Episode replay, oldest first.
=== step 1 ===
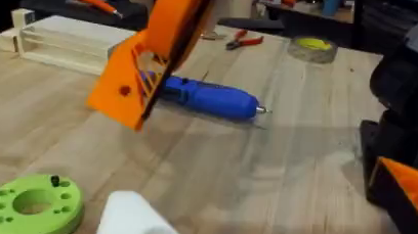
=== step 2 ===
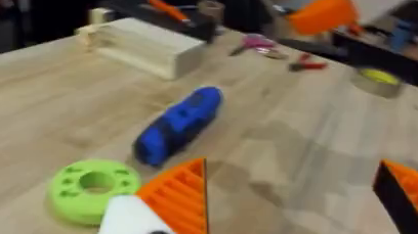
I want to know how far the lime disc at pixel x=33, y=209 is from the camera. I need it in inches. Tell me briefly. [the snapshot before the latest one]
It's roughly 14.3 inches from the lens.

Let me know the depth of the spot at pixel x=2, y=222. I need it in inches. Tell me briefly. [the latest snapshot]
About 13.2 inches from the camera.

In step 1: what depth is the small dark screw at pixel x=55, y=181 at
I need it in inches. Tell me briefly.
It's about 14.5 inches away.

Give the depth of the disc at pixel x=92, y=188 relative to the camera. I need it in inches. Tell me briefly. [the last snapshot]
Somewhere near 15.5 inches.

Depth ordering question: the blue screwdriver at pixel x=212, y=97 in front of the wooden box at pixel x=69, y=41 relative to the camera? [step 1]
Yep

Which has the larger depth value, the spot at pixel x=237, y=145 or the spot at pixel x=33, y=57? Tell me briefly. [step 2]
The spot at pixel x=33, y=57 sits farther back.

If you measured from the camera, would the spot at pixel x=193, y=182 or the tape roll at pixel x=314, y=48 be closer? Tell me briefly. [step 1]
the spot at pixel x=193, y=182

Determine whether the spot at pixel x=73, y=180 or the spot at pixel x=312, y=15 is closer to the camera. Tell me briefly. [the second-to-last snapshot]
The spot at pixel x=73, y=180, by the look of it.

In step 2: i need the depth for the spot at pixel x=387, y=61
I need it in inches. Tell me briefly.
Approximately 72.5 inches.

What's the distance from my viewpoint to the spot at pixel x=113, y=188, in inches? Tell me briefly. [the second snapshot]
Roughly 15.4 inches from the viewpoint.

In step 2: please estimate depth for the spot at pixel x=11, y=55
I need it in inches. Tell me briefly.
I'd say 26.1 inches.

